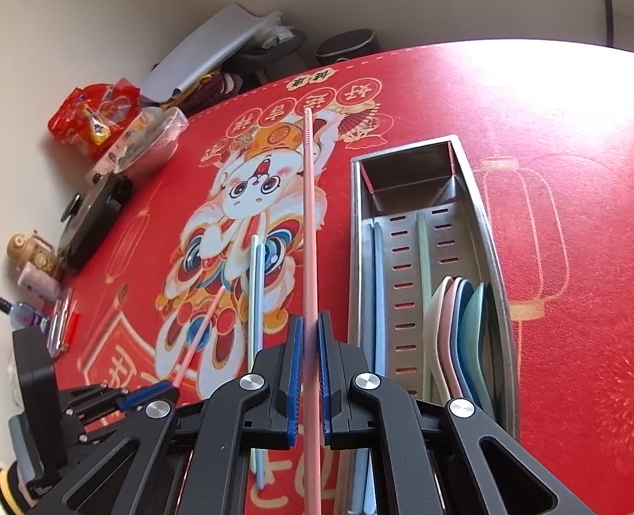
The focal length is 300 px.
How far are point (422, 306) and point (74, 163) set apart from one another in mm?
959

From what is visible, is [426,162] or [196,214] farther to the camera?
[196,214]

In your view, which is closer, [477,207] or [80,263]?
[477,207]

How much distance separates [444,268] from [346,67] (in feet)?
1.391

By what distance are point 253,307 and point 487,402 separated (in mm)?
200

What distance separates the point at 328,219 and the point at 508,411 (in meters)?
0.222

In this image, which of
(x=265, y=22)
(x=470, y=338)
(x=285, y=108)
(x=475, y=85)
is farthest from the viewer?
(x=265, y=22)

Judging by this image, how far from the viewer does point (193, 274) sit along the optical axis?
12.93 inches

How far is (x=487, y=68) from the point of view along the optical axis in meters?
0.308

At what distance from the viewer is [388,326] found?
206mm

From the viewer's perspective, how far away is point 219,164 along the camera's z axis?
1.445ft

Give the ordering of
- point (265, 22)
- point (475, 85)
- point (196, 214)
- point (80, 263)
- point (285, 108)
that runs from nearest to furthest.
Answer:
point (475, 85)
point (196, 214)
point (285, 108)
point (80, 263)
point (265, 22)

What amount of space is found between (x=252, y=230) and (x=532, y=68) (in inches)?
17.57

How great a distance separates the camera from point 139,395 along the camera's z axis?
21.5cm

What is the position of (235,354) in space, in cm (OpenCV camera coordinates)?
(-7.2, 8.6, 24.8)

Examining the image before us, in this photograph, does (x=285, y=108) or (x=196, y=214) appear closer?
(x=196, y=214)

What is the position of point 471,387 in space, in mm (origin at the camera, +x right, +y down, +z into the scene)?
(88, 74, 142)

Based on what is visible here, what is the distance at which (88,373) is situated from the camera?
0.330m

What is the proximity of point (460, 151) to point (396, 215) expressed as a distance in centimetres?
7.9

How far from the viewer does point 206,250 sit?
340 millimetres

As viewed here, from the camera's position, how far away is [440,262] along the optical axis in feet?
0.701

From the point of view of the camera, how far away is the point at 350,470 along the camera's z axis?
0.131m

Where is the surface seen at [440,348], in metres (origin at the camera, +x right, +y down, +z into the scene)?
(0.071, 0.052, 0.155)
